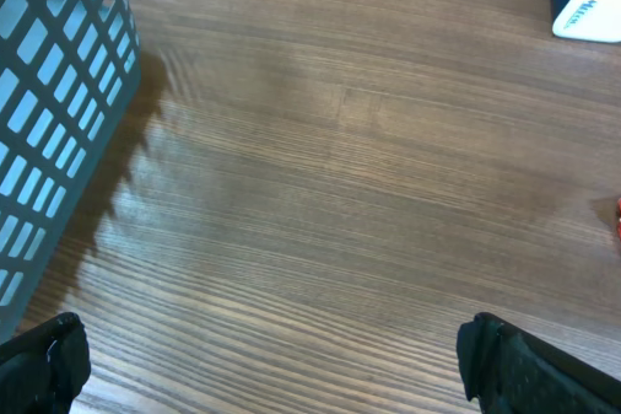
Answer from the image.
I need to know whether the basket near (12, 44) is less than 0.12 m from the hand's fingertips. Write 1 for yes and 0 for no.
0
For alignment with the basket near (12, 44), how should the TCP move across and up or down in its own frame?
left 0.148 m, up 0.050 m
